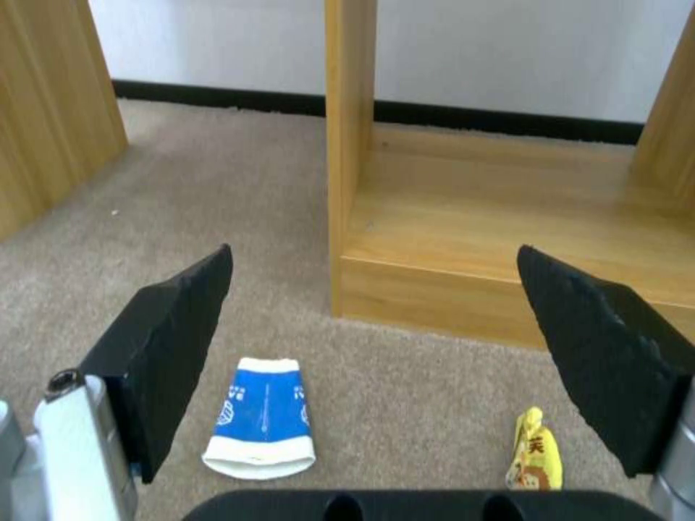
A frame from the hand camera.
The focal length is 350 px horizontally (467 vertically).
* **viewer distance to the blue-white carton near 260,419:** 42.1 centimeters.
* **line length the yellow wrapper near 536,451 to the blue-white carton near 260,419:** 32.2 centimeters.
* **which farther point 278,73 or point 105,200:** Point 278,73.
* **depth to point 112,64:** 113.9 centimeters.
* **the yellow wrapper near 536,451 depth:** 39.6 centimeters.
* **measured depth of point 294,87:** 105.9 centimeters.
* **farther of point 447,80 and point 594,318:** Point 447,80.
